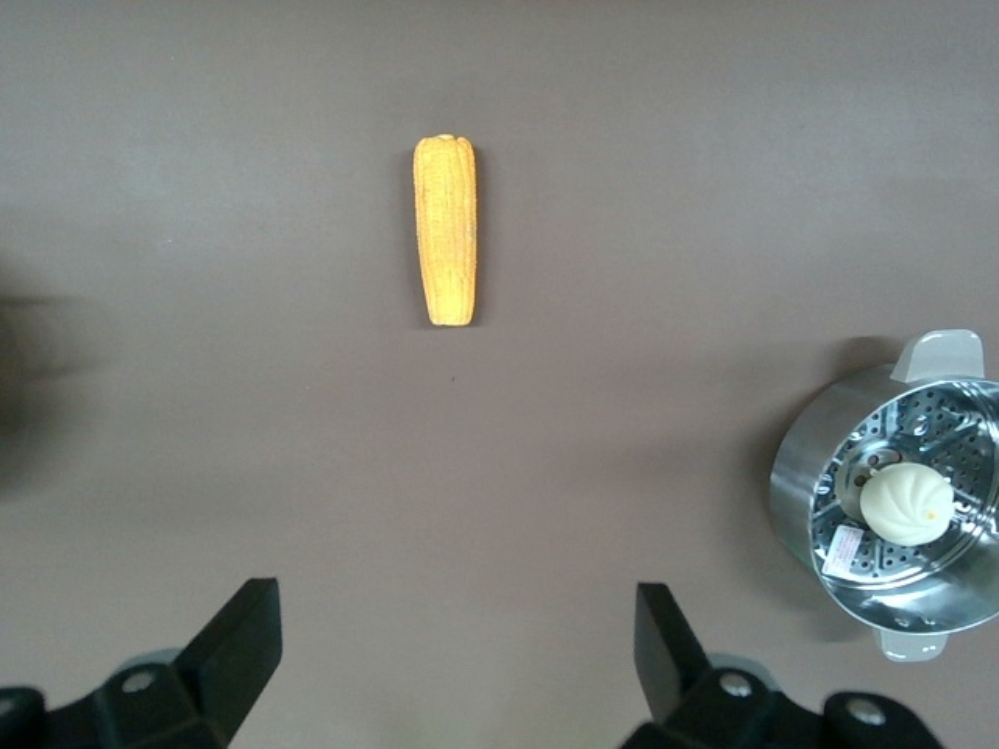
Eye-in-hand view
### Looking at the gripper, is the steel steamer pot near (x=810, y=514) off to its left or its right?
right

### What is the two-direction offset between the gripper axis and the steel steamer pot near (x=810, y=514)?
right by 27.7cm and down by 9.8cm

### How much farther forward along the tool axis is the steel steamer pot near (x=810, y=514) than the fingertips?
33.8cm

